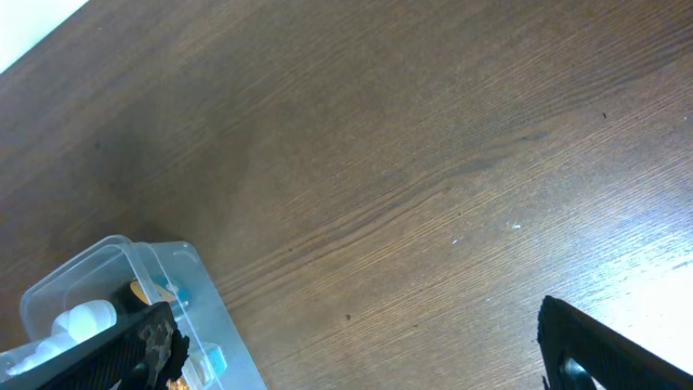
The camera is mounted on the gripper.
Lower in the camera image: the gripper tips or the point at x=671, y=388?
the point at x=671, y=388
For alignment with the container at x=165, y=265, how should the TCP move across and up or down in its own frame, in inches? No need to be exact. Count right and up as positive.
(-7, -5)
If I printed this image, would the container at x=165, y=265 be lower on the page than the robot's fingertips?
no
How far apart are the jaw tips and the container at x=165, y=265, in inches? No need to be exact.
11
